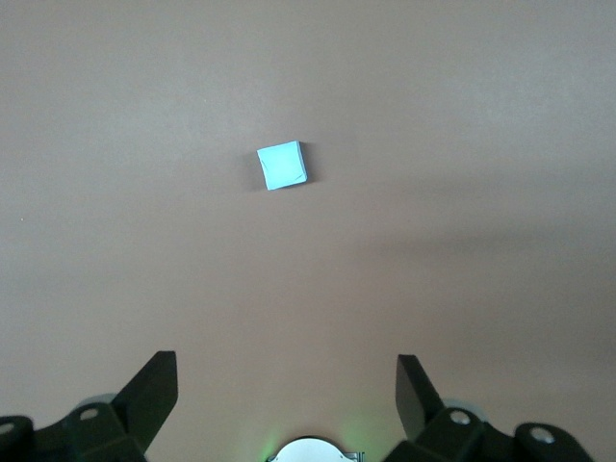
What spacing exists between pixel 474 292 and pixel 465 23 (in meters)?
0.42

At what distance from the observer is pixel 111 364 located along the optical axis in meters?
0.69

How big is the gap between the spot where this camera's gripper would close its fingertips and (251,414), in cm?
60.7

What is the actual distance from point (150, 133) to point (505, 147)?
0.56 meters

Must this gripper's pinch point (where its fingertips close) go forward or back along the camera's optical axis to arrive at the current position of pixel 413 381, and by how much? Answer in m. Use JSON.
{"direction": "back", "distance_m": 0.036}

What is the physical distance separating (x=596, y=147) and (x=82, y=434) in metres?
0.72

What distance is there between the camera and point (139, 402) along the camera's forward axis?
117 mm

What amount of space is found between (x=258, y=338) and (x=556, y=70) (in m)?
0.64

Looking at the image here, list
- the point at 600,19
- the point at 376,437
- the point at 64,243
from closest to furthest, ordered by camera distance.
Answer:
the point at 600,19
the point at 64,243
the point at 376,437

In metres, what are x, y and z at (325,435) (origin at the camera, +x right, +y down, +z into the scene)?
(0.028, 0.378, 0.700)

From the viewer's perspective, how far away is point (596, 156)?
1.895 ft

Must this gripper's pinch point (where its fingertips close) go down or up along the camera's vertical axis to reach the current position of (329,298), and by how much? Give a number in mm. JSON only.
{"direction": "down", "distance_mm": 47}

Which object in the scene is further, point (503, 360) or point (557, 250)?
point (503, 360)

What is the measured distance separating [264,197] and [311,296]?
18.7cm

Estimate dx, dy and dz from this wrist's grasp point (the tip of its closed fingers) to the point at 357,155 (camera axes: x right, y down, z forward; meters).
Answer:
(0.084, -0.189, 0.427)

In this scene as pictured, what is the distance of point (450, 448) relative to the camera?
91 mm

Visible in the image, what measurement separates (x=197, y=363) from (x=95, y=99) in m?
0.48

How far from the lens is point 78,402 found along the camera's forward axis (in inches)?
27.73

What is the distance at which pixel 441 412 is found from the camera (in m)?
0.11

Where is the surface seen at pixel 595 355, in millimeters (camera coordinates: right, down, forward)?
(497, 211, 646)

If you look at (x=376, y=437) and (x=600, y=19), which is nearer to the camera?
(x=600, y=19)

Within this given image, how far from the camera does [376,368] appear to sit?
66.7cm

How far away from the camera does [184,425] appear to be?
2.319 ft

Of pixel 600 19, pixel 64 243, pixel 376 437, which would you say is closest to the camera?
pixel 600 19

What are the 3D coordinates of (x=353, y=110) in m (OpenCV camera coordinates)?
(0.066, -0.194, 0.577)

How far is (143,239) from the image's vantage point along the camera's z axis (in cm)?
63.2
